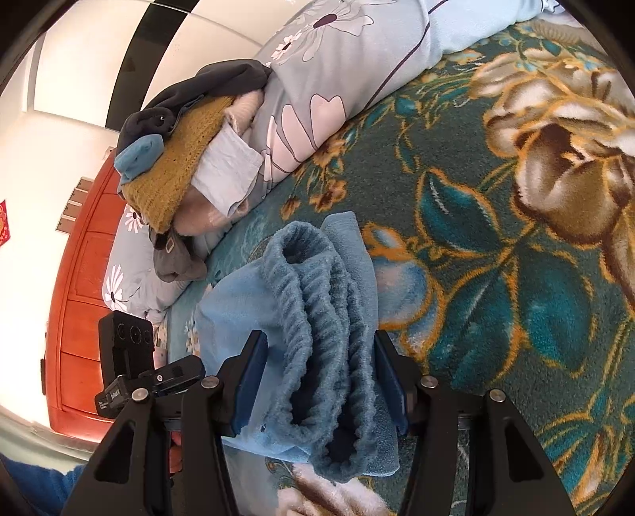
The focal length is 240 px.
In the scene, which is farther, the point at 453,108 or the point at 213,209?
the point at 213,209

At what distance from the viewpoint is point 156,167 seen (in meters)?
0.238

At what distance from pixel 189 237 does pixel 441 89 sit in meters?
0.374

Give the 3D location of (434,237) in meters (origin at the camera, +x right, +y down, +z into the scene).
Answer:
(0.057, -0.017, 0.109)

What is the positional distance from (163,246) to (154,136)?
0.640 ft

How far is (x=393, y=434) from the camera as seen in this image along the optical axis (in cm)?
9.1

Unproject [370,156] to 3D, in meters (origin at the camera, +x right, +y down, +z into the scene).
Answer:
(0.037, -0.081, 0.154)

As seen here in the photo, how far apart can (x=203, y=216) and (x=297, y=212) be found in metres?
0.142

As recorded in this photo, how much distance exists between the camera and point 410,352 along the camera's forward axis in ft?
0.346

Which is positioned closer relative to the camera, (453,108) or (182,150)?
(453,108)

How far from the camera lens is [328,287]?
11.0cm

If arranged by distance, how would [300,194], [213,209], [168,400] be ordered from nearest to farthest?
1. [168,400]
2. [300,194]
3. [213,209]

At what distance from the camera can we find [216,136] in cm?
24.2

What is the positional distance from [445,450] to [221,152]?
30.1cm

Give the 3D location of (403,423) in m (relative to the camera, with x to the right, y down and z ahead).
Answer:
(0.027, 0.048, 0.064)

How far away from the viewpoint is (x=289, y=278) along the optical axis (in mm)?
111

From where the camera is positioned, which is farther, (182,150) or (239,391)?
(182,150)

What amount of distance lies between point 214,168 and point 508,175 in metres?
0.274

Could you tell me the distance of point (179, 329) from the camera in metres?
0.494

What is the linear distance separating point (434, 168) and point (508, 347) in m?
0.097

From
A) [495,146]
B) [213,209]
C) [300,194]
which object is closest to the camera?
[495,146]

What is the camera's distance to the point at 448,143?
10.9cm

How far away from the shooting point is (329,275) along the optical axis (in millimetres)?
115
